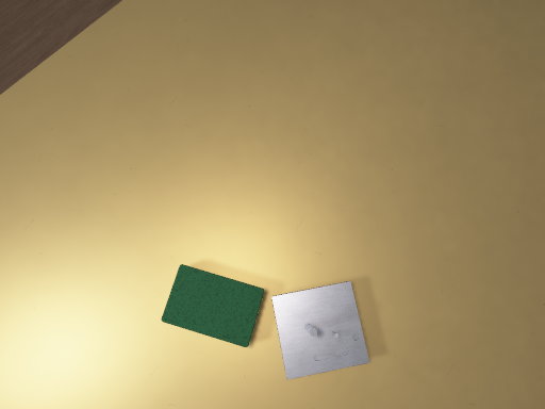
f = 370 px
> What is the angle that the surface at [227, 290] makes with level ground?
0 degrees
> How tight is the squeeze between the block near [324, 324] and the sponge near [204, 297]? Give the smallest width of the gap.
0.4 inches
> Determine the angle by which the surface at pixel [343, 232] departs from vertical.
90 degrees
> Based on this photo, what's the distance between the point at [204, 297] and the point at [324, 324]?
5.7 inches
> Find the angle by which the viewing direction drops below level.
77 degrees
